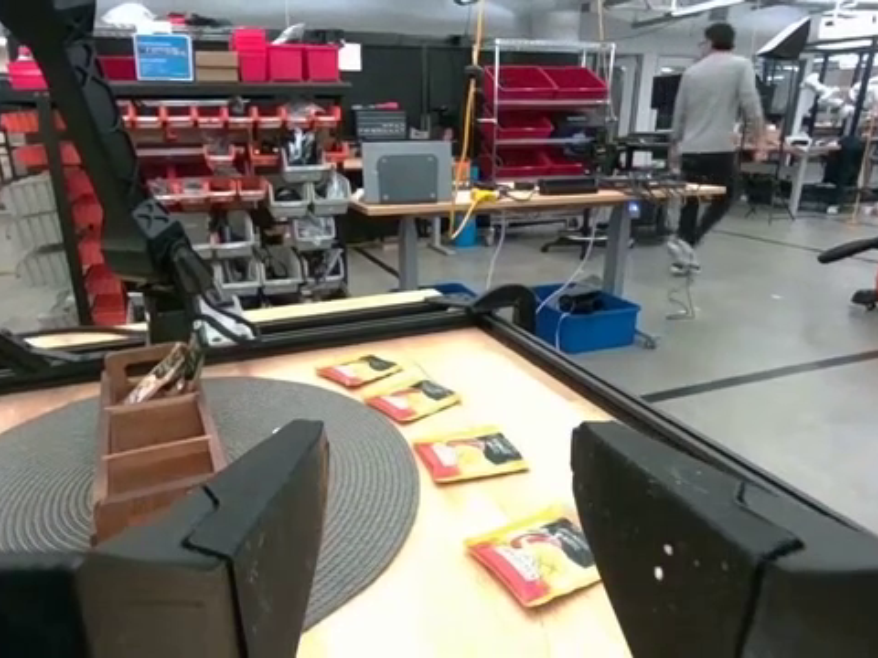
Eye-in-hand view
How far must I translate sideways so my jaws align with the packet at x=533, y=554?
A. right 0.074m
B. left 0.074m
A
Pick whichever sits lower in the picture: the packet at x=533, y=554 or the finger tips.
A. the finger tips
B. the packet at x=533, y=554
B
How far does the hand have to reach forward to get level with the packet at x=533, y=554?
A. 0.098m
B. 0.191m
B
